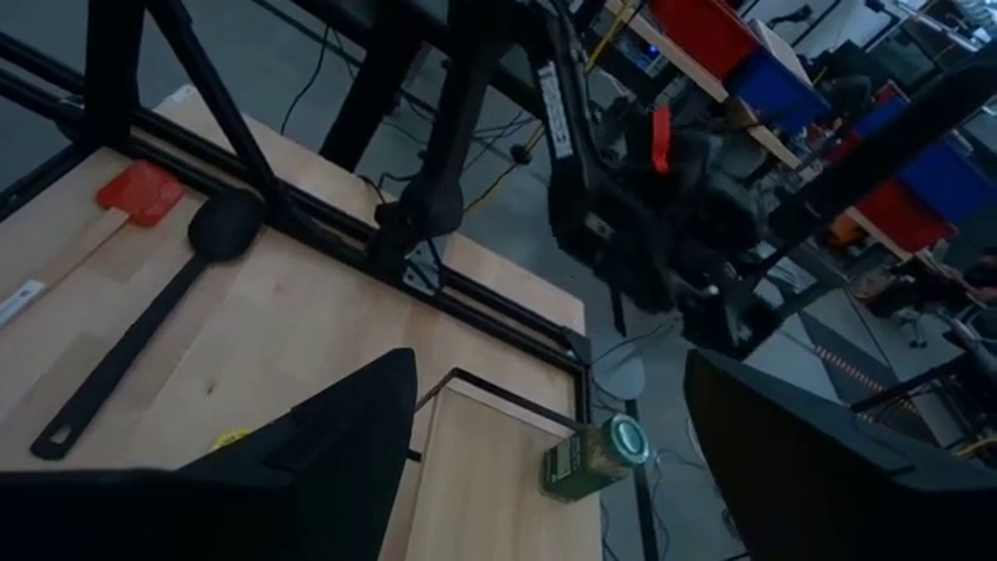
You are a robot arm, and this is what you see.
Q1. Moving 100 millimetres along the pointing direction, do the gripper's fingertips overshoot the lid near <628, 438>? Write 1 for yes and 0 for no.
A1. 0

Q2. To come in line with the gripper, should the lid near <628, 438> be moved right or left in this photo?
A2. Left

Q3. Tell me: left or right, which way does the green-lidded jar near <597, 457> have to move in this photo to be in line with the gripper?
A3. Left

